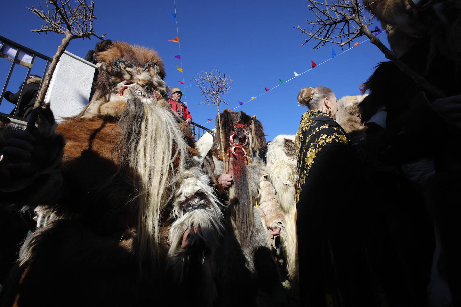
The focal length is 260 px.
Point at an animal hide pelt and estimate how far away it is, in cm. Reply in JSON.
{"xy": [285, 193], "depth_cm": 212.0}
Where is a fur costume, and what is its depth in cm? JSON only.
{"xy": [246, 180], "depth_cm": 175.9}
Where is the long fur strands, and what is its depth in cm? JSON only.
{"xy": [150, 165], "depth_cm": 93.1}
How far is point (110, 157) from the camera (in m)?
0.930
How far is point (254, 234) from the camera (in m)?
1.632
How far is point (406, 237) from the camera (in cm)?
89.8
